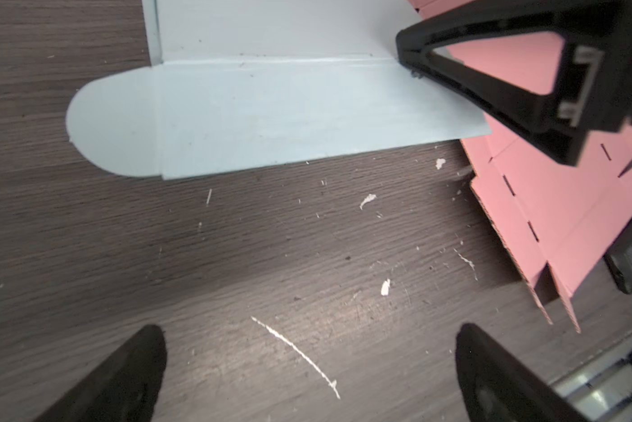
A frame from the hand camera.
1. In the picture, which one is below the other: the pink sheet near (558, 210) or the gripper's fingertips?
The gripper's fingertips.
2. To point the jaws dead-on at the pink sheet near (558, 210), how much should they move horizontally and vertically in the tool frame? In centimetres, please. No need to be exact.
24 cm right, 7 cm down.
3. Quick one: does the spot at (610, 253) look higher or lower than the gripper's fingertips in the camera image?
Higher.
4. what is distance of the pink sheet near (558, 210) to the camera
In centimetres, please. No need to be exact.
Roughly 29 cm.
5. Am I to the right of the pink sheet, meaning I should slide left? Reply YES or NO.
NO.
